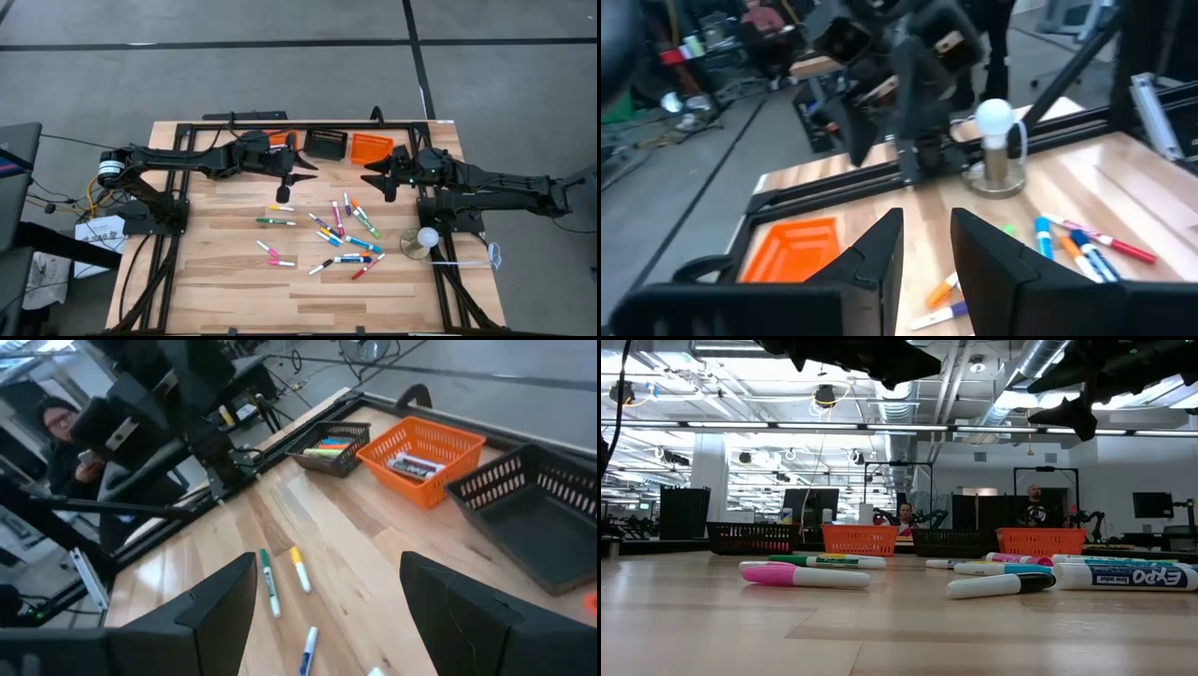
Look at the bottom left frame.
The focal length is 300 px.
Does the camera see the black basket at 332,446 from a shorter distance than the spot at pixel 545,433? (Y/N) Y
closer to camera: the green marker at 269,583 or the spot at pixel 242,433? The green marker at 269,583
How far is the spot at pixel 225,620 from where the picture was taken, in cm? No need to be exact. About 7 centimeters
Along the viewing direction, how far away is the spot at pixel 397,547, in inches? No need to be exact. About 15 inches
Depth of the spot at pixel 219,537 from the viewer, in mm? About 616 millimeters
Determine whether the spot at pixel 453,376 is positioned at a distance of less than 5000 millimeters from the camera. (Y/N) Y
